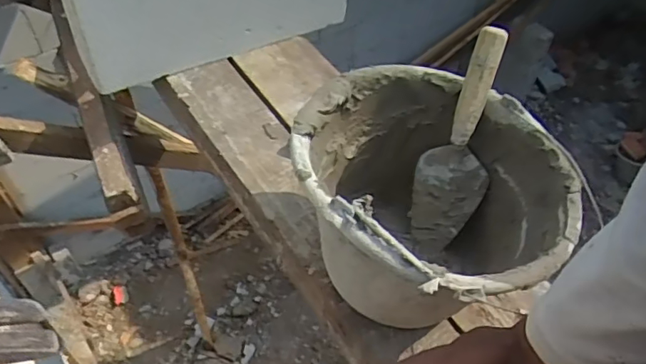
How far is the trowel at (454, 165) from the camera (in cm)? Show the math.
Edges: (507, 32), (411, 236)
Physical size ≈ 26.8 cm
Apparent size = √((507 - 411)² + (236 - 32)²) = 225 px
Focal length ≈ 530 px
Distance = focal length × physical size / apparent size = 530 × 26.8 / 225 = 63.1 cm
